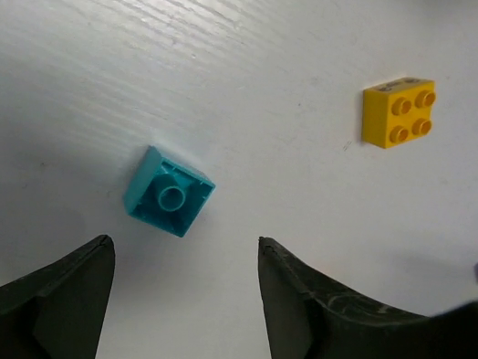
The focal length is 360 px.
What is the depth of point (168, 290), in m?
0.22
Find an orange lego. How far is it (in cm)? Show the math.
Position in the image: (398, 105)
Edges: (363, 113), (431, 113)
Size in the image = 431 − 363 = 68 px
Actual size ≈ 3.7 cm
Depth = focal length × actual size / size in the image = 360 × 3.7 / 68 = 19.6 cm
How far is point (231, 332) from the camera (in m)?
0.26
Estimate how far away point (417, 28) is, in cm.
19.9
